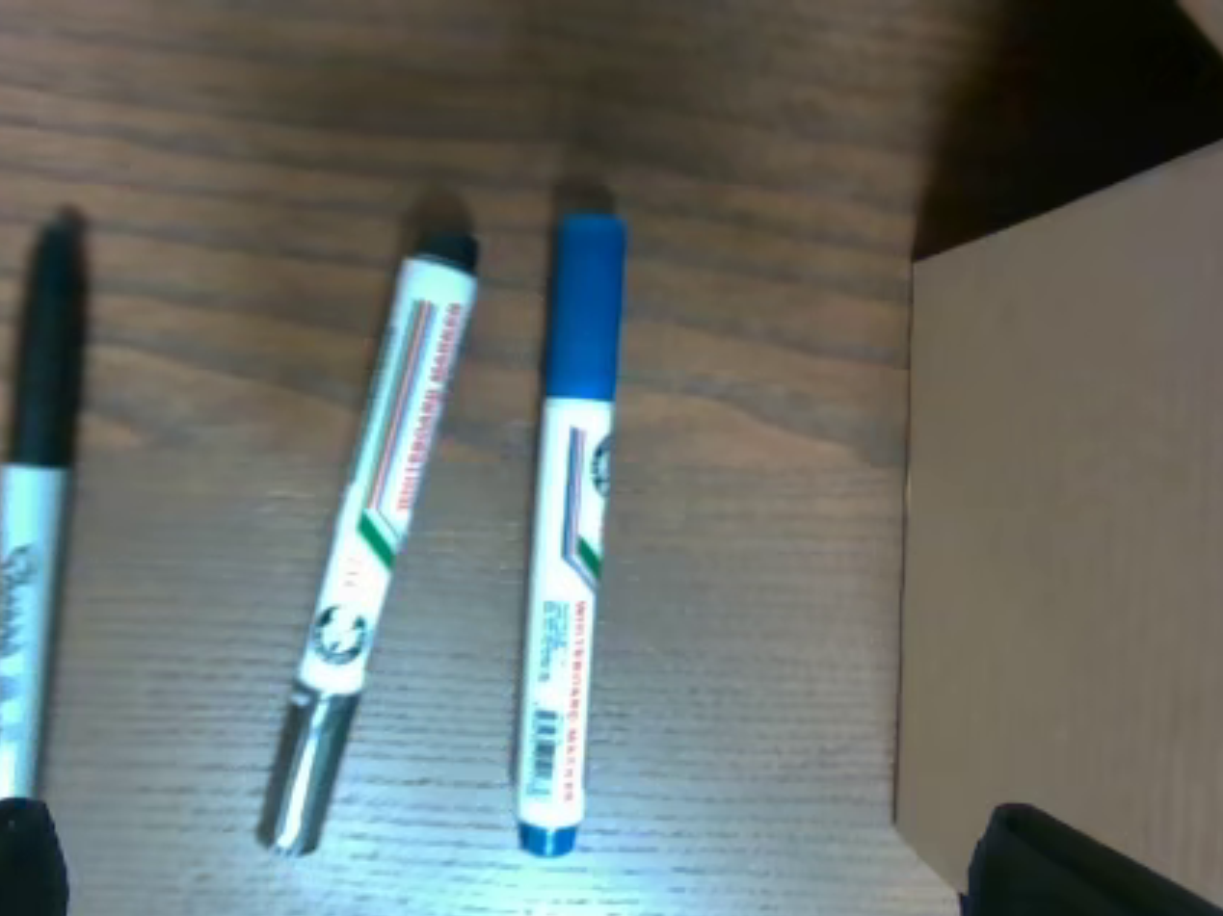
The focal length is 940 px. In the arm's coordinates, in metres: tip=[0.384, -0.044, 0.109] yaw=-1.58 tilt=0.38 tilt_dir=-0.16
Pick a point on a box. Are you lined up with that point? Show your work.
Box: pixel (1108, 322)
Where the gripper would land: (469, 627)
Gap right in the image ~ 0.095 m
Gap up in the image ~ 0.062 m
Image right, in the arm's axes = (cos(yaw), sin(yaw)) = (cos(-1.58), sin(-1.58)) = (-0.009, -1.000)
Image up, in the arm's axes = (-sin(yaw), cos(yaw)) = (1.000, -0.009)
Move = gap right * image right + gap up * image up = 0.095 * (-0.009, -1.000) + 0.062 * (1.000, -0.009) = (0.061, -0.096) m
Goal = tip + move = (0.384, -0.044) + (0.061, -0.096) = (0.445, -0.140) m
Distance to move = sqrt(0.061**2 + (-0.096)**2) = 0.114 m
Lined up (within 0.02 m)? 0.114 >= 0.02, so no
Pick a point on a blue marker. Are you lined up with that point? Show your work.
Blue marker: pixel (594, 235)
Where the gripper would land: (469, 627)
Gap right in the image ~ 0.024 m
Gap up in the image ~ 0.085 m
Image right, in the arm's axes = (cos(yaw), sin(yaw)) = (cos(-1.58), sin(-1.58)) = (-0.009, -1.000)
Image up, in the arm's axes = (-sin(yaw), cos(yaw)) = (1.000, -0.009)
Move = gap right * image right + gap up * image up = 0.024 * (-0.009, -1.000) + 0.085 * (1.000, -0.009) = (0.085, -0.025) m
Goal = tip + move = (0.384, -0.044) + (0.085, -0.025) = (0.469, -0.069) m
Distance to move = sqrt(0.085**2 + (-0.025)**2) = 0.089 m
Lined up (within 0.02 m)? 0.089 >= 0.02, so no
